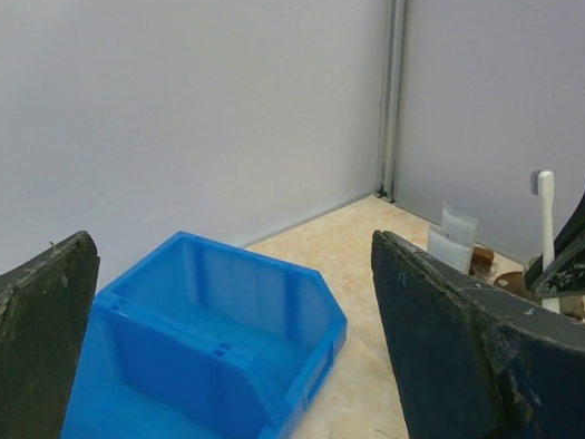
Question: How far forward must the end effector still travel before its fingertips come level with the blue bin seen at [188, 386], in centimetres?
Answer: 7.3

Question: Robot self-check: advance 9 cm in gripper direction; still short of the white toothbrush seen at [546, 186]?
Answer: Yes.

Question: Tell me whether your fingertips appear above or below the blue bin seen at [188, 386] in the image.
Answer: Above.

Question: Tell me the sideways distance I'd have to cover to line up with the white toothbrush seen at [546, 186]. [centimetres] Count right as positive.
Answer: 23.3

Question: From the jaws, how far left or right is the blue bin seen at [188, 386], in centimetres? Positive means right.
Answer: -4.6

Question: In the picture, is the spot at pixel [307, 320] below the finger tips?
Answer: Yes.

